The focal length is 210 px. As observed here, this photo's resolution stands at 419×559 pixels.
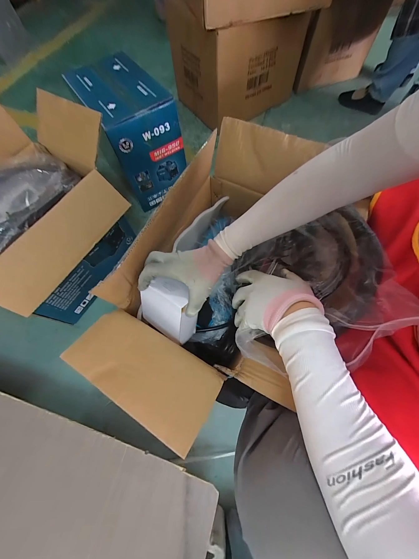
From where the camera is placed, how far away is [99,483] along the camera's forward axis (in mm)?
451

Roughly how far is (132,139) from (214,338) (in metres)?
0.67

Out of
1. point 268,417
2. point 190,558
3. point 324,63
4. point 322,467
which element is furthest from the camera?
point 324,63

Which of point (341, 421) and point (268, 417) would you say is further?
point (268, 417)

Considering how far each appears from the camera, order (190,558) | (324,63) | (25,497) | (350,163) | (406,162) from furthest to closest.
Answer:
(324,63), (25,497), (190,558), (350,163), (406,162)

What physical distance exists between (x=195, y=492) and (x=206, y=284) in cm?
43.1

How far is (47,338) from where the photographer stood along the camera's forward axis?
0.73 metres

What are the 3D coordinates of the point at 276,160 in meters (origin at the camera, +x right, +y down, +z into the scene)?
(0.137, -0.243, 0.430)

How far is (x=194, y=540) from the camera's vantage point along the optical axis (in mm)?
402

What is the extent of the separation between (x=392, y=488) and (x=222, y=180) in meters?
0.55

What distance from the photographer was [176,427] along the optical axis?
28.7cm

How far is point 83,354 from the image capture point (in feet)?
1.04

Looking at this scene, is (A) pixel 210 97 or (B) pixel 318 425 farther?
(A) pixel 210 97

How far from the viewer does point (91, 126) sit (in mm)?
515

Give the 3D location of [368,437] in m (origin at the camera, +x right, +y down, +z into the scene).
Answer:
(0.135, 0.134, 0.178)

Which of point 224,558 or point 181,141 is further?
point 181,141

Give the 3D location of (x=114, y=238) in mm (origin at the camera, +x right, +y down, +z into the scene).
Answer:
(-325, -141, 719)

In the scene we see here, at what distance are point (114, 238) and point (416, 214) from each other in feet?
2.48

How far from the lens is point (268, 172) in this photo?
0.45m

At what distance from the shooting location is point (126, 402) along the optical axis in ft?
0.96

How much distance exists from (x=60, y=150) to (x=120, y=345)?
1.894ft

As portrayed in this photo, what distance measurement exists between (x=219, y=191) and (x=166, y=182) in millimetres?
418

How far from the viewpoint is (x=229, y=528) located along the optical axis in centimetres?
47.1
